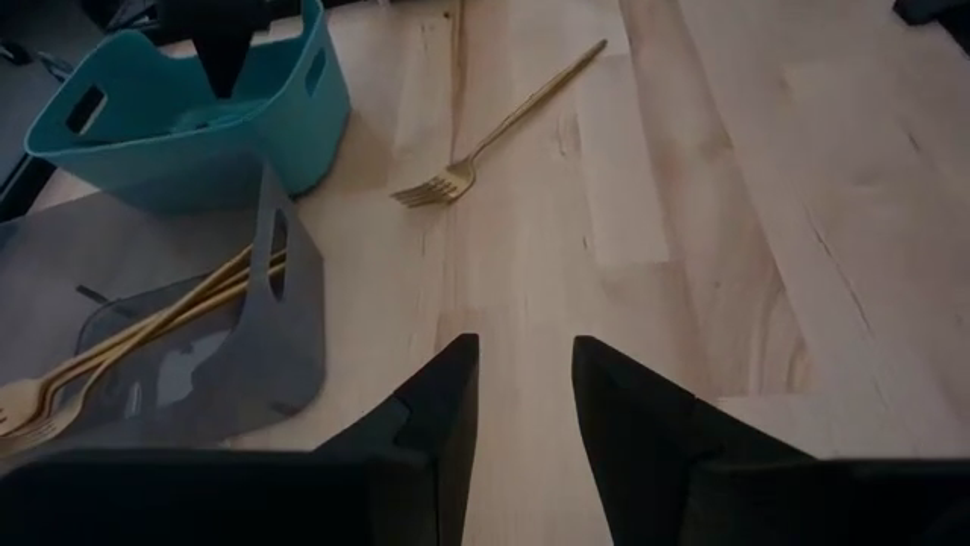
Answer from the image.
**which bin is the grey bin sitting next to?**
The grey bin is next to the teal one.

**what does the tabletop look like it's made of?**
Light-coloured wood

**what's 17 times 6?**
17 times 6 is 102.

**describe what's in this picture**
A dark two-fingered gripper is over a wooden table with a lone gold fork, a grey bin holding more gold forks, and a teal bin beside it.

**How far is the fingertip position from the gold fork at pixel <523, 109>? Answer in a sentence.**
It measures 28.4 centimeters.

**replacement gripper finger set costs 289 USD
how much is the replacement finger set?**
The replacement finger set costs 289 USD.

